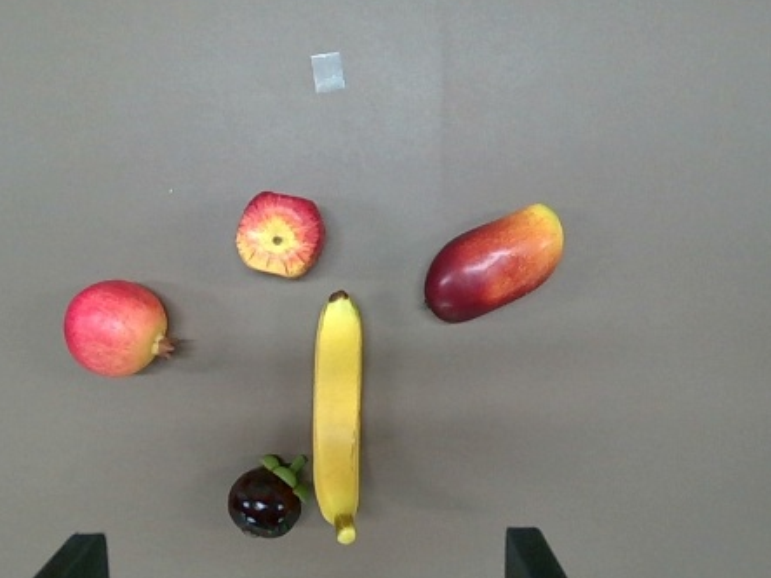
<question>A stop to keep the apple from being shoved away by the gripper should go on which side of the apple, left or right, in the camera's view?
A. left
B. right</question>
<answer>A. left</answer>
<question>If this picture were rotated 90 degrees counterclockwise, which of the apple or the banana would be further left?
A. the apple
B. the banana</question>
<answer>A. the apple</answer>
